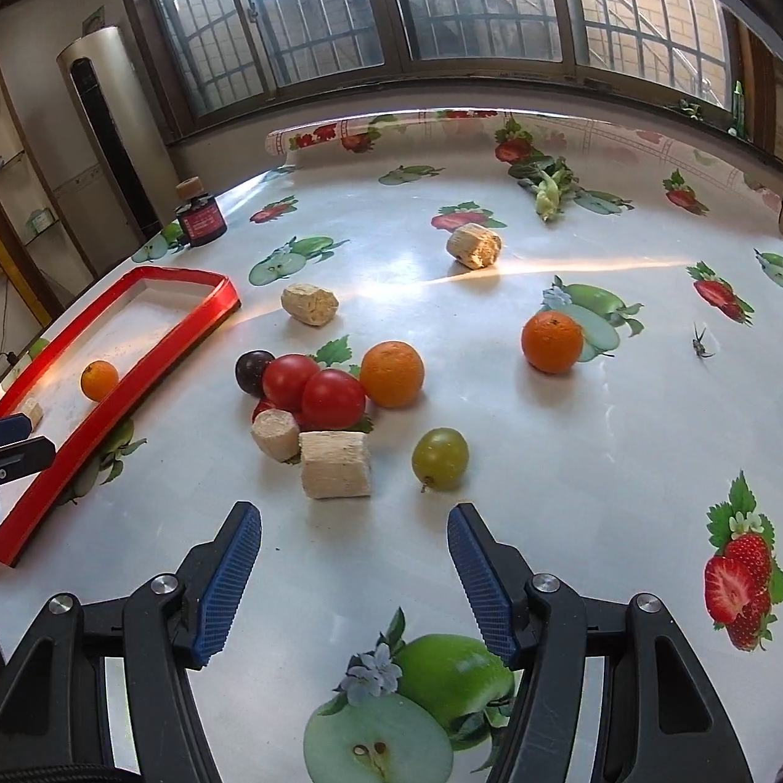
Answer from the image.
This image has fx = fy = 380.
A guess about which side of the orange at (391, 372) the beige cap at (189, 188) is on turned out incorrect. Which side was guessed, left or right?
right

If the image is cropped to the columns between its left edge and the orange at (391, 372)'s center, is the beige cap at (189, 188)'s center inside the crop?
yes

